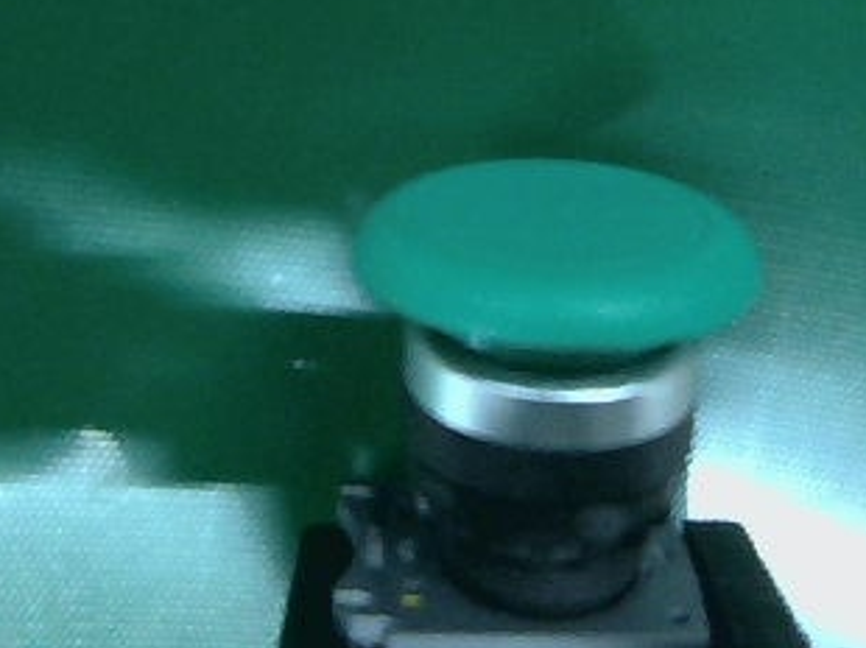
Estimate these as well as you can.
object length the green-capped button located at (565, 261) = 4.0 centimetres
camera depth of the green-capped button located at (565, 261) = 12.6 centimetres
